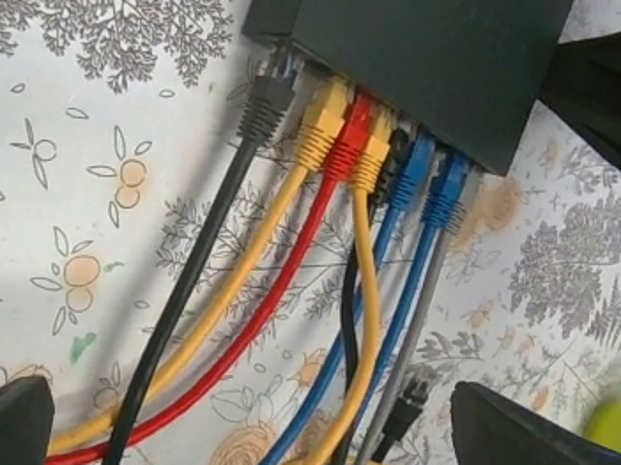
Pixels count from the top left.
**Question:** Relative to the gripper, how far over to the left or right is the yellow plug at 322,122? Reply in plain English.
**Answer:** Roughly 2.5 cm to the right.

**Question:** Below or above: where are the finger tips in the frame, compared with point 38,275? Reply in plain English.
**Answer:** The finger tips appear below point 38,275 in the frame.

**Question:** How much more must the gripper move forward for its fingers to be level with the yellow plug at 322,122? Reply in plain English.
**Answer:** 13.4 cm more.

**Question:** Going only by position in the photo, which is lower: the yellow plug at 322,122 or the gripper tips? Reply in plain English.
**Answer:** In the photo, the gripper tips appear lower than the yellow plug at 322,122.

